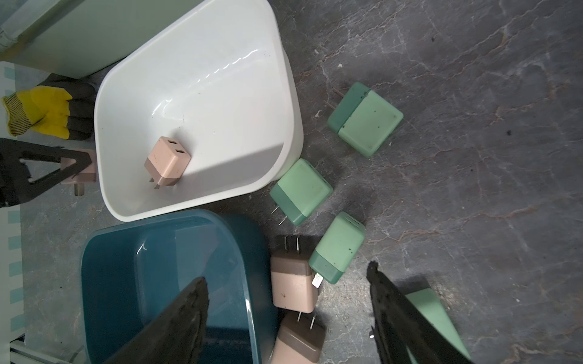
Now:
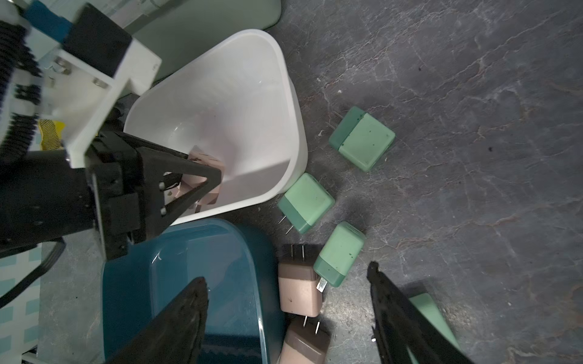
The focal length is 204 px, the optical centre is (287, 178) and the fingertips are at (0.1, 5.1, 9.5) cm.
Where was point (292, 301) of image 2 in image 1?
[285, 296]
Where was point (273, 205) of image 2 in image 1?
[265, 193]
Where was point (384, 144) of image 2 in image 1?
[391, 127]
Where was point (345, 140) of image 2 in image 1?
[346, 122]
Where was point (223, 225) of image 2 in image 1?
[208, 217]
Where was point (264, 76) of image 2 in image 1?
[253, 47]
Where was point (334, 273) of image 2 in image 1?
[331, 269]
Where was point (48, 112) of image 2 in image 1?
out of view
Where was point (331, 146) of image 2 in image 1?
[330, 128]
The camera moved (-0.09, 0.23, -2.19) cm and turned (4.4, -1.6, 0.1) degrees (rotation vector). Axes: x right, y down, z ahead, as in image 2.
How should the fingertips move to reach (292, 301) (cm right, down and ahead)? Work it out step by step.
In image 1: (285, 296)
Lens distortion: small
Corrected for the turn = (285, 296) rotated by (-4.4, 1.6, -0.1) degrees = (291, 318)
Parallax in y = 318 − 301 = 17 px
Pixels from centre = 318 − 178 = 140 px
Depth = (focal length × move down − pixels from centre × move ahead) / parallax = (204 × 0.23 − 140 × (-2.19)) / 17 = (46.92 − (-306.6)) / 17 = 353.52 / 17 = 20.8 cm
Right of the camera ≈ 0.5 cm
Down from the camera ≈ 11.8 cm
From the fingertips = (right, down, depth) − fingertips = (0.5, 11.8, 20.8) − (0.1, 5.1, 9.5) = (0.4, 6.7, 11.3) cm
Is that point where the fingertips would close? no
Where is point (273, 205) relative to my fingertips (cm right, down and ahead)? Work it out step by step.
In image 1: (265, 193)
Lens distortion: small
Corrected for the turn = (265, 193) rotated by (-4.4, 1.6, -0.1) degrees = (271, 209)
Parallax in y = 209 − 205 = 4 px, too small to triangulate
Estimated depth ≈ 24.9 cm
Right of the camera ≈ -1.7 cm
Down from the camera ≈ 3.1 cm
From the fingertips = (right, down, depth) − fingertips = (-1.7, 3.1, 24.9) − (0.1, 5.1, 9.5) = (-1.8, -2.0, 15.4) cm
Is that point where the fingertips would close? no
